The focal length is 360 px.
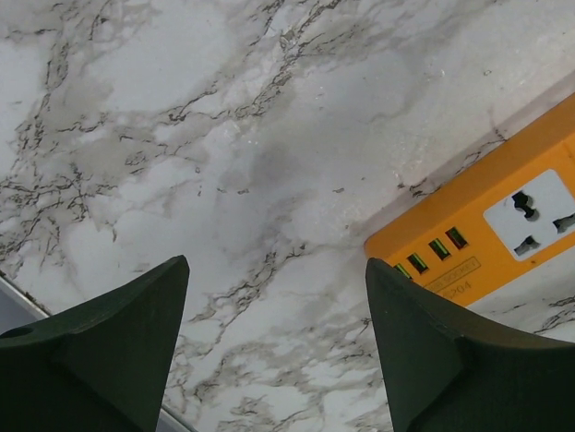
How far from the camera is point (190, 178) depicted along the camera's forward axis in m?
0.209

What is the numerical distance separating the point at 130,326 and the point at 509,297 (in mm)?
211

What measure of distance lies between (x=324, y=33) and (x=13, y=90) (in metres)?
0.174

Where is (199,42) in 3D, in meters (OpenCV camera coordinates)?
(-0.044, -0.086, 0.180)

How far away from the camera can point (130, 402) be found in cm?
9.6

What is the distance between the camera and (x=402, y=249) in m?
0.176

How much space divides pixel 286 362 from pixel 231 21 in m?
0.214

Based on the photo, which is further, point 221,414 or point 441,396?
point 221,414

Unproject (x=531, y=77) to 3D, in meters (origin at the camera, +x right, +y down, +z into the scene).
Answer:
(0.115, -0.065, 0.167)

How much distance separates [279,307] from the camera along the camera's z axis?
0.776ft

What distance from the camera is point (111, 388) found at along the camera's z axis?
86mm

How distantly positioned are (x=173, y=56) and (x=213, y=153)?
5.2 cm

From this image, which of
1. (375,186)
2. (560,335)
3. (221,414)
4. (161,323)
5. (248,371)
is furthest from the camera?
(221,414)

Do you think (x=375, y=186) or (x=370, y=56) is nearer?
(x=370, y=56)

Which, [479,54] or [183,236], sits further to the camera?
[183,236]

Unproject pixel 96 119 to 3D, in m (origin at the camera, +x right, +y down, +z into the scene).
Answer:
(-0.107, -0.054, 0.202)

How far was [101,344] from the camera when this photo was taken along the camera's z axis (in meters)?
0.082

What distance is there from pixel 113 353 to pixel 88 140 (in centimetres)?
15.9

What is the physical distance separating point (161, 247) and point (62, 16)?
0.439 ft

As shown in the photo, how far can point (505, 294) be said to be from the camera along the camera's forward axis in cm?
21.2

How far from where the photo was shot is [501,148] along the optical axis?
0.177m

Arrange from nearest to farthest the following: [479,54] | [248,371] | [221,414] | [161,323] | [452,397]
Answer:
[452,397]
[161,323]
[479,54]
[248,371]
[221,414]

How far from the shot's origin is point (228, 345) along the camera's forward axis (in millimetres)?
254
